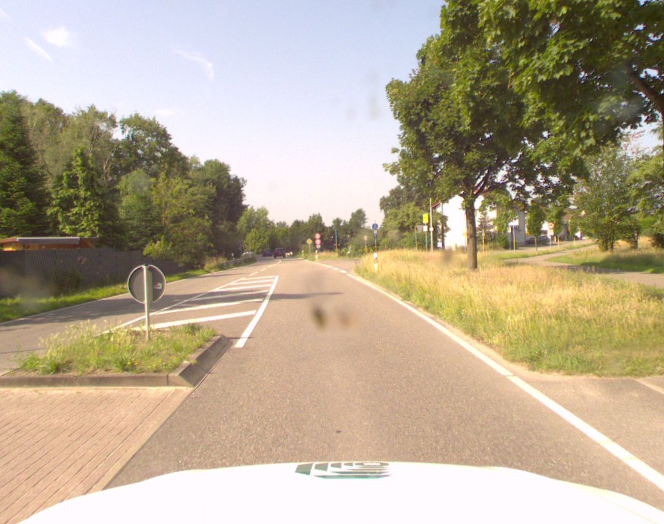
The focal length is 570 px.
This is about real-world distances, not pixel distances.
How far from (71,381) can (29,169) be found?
26613 millimetres

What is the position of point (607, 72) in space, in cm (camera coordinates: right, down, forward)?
(319, -217, 657)

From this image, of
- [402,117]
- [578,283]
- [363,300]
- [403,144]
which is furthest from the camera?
[403,144]

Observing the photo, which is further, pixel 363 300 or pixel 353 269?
pixel 353 269

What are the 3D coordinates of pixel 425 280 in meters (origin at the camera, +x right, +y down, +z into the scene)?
(2.36, 0.44, 14.50)

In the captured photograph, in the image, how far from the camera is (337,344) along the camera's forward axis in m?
8.32

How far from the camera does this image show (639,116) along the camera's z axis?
10.4 m

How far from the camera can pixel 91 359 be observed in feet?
21.8

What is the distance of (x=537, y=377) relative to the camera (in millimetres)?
6110

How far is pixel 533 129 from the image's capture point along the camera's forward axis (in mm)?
9904

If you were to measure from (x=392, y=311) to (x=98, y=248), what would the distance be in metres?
19.5

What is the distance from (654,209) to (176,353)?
3047 cm

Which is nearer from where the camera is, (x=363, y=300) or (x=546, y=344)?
(x=546, y=344)

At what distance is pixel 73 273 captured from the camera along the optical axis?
2303cm

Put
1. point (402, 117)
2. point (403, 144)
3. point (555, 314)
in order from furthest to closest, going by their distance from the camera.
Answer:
point (403, 144) → point (402, 117) → point (555, 314)

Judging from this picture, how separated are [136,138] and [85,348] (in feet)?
201

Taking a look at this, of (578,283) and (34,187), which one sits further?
(34,187)

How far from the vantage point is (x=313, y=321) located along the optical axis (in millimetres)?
10562

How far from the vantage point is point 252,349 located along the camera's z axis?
316 inches

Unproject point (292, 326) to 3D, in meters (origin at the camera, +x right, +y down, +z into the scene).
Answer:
(-0.69, 1.10, 10.06)

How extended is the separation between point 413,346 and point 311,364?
170 centimetres

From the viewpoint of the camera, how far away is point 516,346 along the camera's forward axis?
24.3ft

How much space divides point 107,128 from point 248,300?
172 feet
